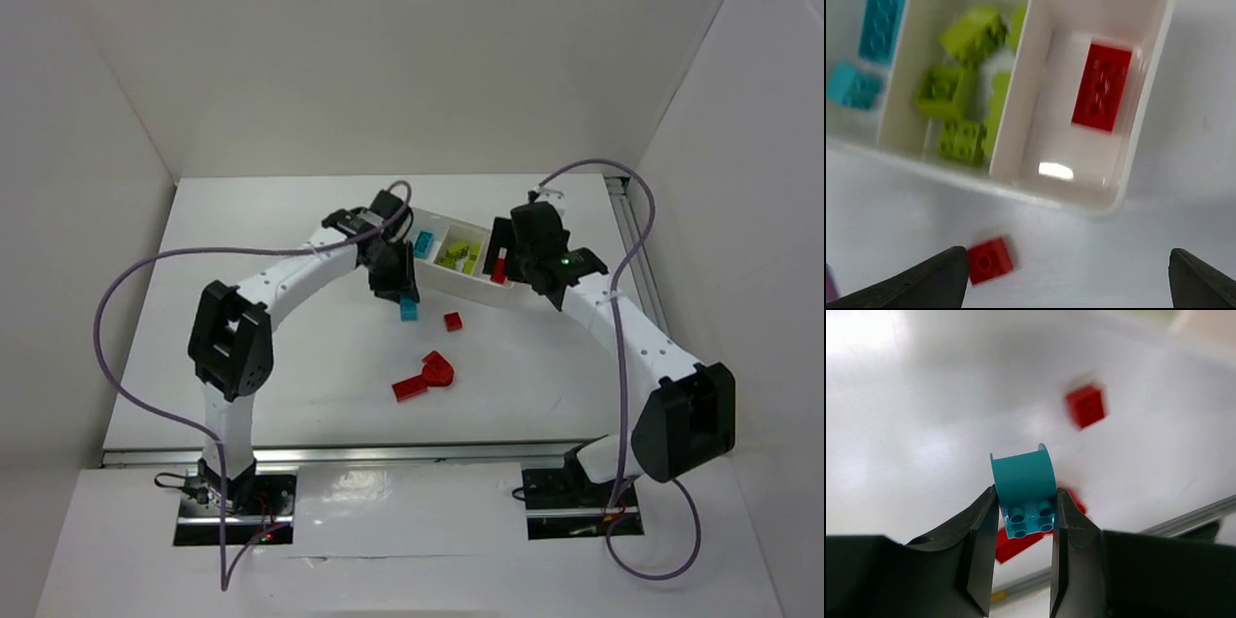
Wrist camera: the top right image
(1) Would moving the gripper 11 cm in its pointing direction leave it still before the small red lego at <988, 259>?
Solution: no
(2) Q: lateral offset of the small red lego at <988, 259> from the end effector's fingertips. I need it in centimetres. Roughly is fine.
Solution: 7 cm left
